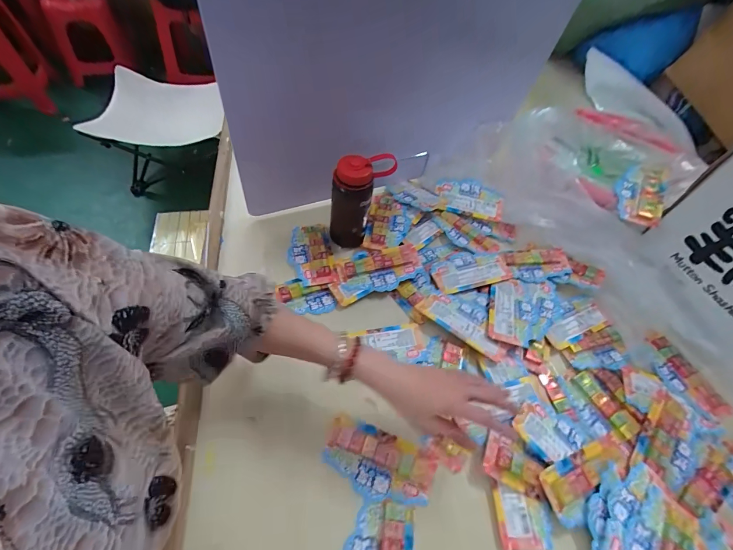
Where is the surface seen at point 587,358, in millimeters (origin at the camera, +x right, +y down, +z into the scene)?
(359, 136, 544)

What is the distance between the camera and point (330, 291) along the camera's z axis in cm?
57.0

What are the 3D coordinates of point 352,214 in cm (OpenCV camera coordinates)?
(-2.3, -10.3, 56.7)

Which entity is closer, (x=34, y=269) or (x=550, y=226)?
(x=34, y=269)

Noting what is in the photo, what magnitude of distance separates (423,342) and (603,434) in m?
0.283

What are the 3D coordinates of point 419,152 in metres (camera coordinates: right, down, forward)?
(0.108, -0.248, 0.678)

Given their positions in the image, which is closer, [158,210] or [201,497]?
[201,497]

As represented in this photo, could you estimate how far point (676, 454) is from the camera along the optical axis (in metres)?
0.474

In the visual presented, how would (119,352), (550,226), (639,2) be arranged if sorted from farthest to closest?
(639,2)
(550,226)
(119,352)

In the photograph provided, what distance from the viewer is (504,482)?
1.398 feet

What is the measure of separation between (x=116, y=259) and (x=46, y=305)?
6.2 centimetres

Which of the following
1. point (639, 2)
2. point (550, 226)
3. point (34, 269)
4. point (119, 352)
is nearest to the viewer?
point (34, 269)

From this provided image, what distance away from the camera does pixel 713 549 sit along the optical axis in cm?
40.5

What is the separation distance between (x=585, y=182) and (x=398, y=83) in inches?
16.59

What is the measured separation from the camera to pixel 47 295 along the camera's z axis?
0.196m

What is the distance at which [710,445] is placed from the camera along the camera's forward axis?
1.579ft

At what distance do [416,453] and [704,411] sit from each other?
1.481 ft

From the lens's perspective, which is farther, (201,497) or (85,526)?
(201,497)

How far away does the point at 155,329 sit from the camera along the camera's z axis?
0.289m

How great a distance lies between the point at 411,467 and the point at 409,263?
1.021 ft

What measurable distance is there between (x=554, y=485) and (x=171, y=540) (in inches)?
17.94

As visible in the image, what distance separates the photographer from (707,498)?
0.444m

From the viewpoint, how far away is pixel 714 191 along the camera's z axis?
1.667ft
